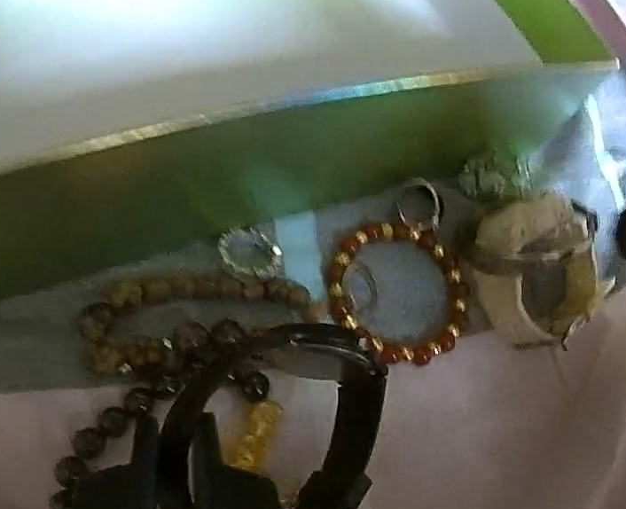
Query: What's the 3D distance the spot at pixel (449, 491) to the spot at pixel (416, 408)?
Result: 3.3 cm
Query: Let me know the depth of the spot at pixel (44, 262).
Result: 14.1 cm
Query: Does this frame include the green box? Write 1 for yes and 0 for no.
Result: 1
